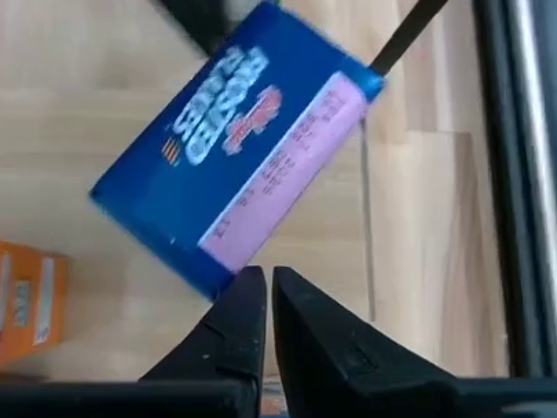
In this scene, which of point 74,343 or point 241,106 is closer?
point 241,106

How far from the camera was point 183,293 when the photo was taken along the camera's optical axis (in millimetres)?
219

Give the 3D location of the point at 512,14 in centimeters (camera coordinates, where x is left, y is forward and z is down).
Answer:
(-15.5, 31.4, -13.0)

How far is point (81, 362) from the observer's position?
20.6 centimetres

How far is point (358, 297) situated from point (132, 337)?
0.11m

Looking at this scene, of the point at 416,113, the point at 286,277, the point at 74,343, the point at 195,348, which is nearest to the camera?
the point at 195,348

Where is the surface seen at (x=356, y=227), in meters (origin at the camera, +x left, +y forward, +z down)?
(-0.040, 0.240, 0.010)

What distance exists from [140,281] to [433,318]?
0.18 m

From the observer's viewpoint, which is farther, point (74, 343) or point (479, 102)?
point (479, 102)

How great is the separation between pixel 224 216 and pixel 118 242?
5.23 inches

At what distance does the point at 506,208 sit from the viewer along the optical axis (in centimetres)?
29.6

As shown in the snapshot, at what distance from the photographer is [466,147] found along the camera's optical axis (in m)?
0.31

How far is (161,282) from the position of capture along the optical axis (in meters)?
0.22

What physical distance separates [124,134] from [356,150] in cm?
12.4

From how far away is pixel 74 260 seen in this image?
0.21 meters

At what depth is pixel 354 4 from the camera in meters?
0.32

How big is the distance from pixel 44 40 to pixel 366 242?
238 mm

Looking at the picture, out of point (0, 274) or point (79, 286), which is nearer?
point (0, 274)

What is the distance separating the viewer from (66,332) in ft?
0.68

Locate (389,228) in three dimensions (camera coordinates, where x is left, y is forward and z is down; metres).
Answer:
(-0.069, 0.289, 0.013)

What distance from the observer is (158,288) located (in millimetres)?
218

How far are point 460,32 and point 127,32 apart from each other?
0.23 metres

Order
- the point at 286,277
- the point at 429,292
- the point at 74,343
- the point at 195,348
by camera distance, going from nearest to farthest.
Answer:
1. the point at 195,348
2. the point at 286,277
3. the point at 74,343
4. the point at 429,292
